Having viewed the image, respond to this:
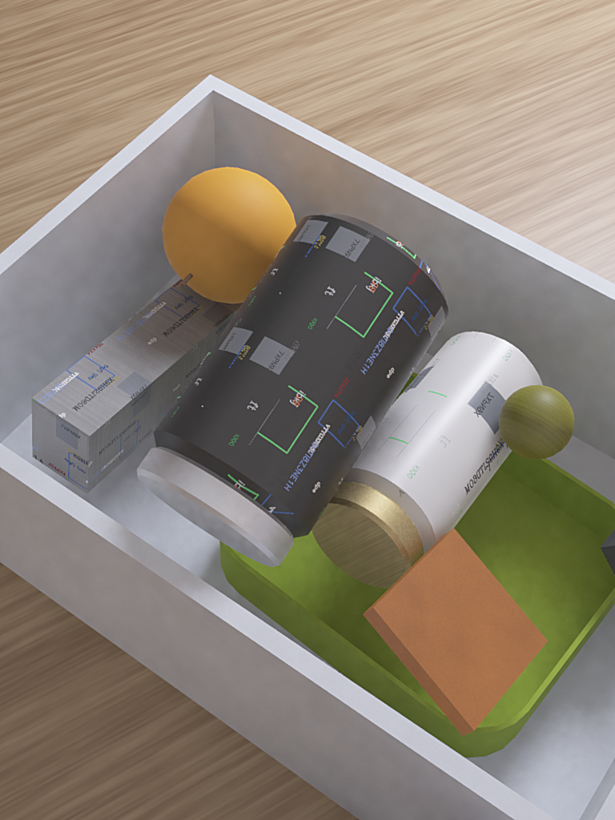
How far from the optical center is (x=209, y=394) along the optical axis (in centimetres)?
52.1

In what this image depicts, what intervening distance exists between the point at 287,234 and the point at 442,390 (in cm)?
11.3

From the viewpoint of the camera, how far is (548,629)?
0.630m

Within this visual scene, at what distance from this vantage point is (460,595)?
1.797 ft

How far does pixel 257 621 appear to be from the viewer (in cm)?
50.2

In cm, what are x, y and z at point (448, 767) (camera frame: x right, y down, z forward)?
(5.4, 13.7, 47.1)

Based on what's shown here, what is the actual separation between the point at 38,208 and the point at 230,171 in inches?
8.49

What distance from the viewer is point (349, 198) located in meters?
0.677

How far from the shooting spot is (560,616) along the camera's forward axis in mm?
634

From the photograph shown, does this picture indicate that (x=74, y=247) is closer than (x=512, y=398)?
No

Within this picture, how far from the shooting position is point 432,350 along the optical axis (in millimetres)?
727

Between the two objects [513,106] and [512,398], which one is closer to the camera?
[512,398]

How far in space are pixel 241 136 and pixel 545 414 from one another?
250 millimetres

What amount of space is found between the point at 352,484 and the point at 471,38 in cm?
47.2

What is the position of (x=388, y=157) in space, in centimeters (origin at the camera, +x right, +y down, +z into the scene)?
(5.5, -17.0, 83.0)

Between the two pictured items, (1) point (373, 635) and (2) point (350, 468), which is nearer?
(2) point (350, 468)

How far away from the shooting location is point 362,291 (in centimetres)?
52.8
